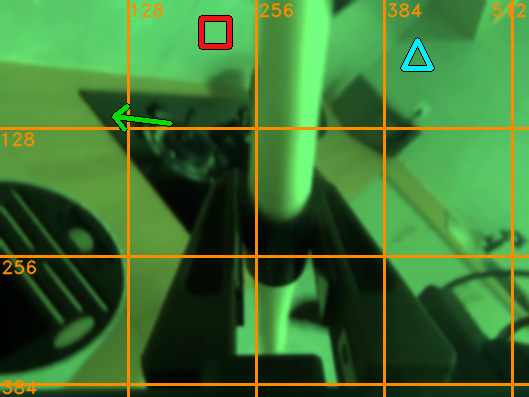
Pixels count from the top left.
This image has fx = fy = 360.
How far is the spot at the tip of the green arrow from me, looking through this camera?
The camera depth at the spot at the tip of the green arrow is 67 cm.

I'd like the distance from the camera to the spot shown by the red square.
The spot shown by the red square sits 92 cm from the camera.

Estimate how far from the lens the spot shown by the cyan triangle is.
The distance between the lens and the spot shown by the cyan triangle is 167 cm.

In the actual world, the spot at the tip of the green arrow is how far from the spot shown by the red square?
Straight-line distance, the spot at the tip of the green arrow to the spot shown by the red square: 40 cm.

